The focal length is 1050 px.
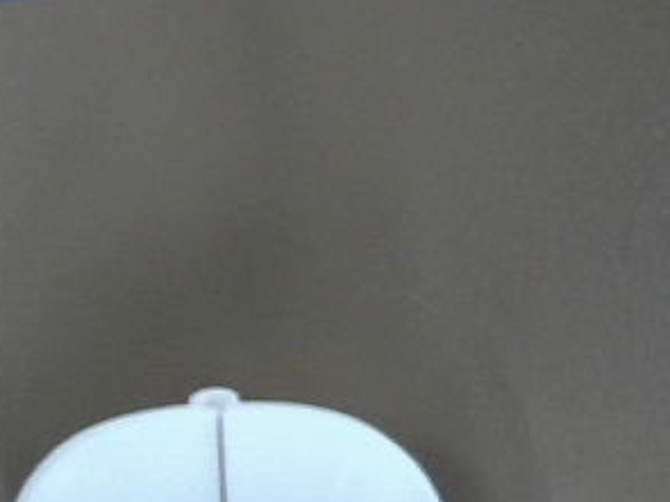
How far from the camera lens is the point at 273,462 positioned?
0.125 metres

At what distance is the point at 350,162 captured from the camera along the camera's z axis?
13.6cm

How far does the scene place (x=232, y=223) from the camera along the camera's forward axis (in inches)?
5.37

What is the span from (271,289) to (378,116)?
0.087 feet

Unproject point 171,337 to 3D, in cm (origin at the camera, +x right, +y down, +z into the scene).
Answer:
(-2.2, 1.2, 14.0)

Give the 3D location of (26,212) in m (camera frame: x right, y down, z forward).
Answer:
(-0.040, -0.005, 0.133)

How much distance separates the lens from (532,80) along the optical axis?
13.5 centimetres

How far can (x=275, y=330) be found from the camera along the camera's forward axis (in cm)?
14.1

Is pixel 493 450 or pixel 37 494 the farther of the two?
pixel 493 450

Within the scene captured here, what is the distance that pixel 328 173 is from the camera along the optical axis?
0.136 metres

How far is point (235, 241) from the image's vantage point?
0.450 feet

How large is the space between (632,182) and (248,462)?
6.1 centimetres

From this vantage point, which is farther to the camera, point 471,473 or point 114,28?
point 471,473

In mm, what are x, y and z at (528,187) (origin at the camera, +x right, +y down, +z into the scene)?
(24, -8, 139)

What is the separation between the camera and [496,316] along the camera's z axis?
144 mm

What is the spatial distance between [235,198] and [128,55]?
23 mm

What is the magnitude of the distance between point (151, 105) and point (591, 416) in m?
0.073

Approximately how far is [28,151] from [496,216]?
61 mm

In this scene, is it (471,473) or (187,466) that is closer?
(187,466)

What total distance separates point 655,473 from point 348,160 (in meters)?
0.063

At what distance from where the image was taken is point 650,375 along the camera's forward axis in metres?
0.150
